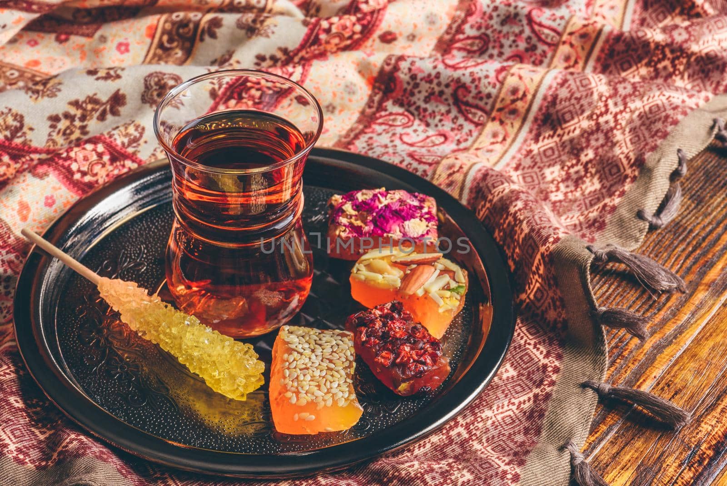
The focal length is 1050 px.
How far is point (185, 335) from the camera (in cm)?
38.9
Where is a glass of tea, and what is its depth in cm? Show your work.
Location: (239, 197)
Endpoints: (237, 70), (241, 337)
Apparent size = sqrt((241 - 237)^2 + (337 - 70)^2) = 267 px
Real size ≈ 10.5 cm
Distance from the camera = focal length * real size / apparent size = 1050 * 10.5 / 267 = 41.3 cm
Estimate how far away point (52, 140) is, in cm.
51.4
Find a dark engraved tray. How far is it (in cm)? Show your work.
Location: (178, 397)
Endpoints: (18, 335), (509, 335)
Apparent size = 509 - 18 = 491 px
Real size ≈ 19.3 cm
Distance from the camera = focal length * real size / apparent size = 1050 * 19.3 / 491 = 41.3 cm
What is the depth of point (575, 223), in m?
0.497
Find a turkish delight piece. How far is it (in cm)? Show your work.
Location: (412, 284)
Endpoints: (352, 268), (463, 299)
Apparent size = sqrt((463 - 352)^2 + (299 - 268)^2) = 115 px
Real size ≈ 4.6 cm
Distance from the camera = focal length * real size / apparent size = 1050 * 4.6 / 115 = 42.0 cm
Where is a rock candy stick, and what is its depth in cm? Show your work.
Location: (174, 331)
Endpoints: (21, 231), (259, 386)
Apparent size = sqrt((259 - 21)^2 + (386 - 231)^2) = 284 px
Real size ≈ 10.6 cm
Distance from the camera = focal length * real size / apparent size = 1050 * 10.6 / 284 = 39.2 cm
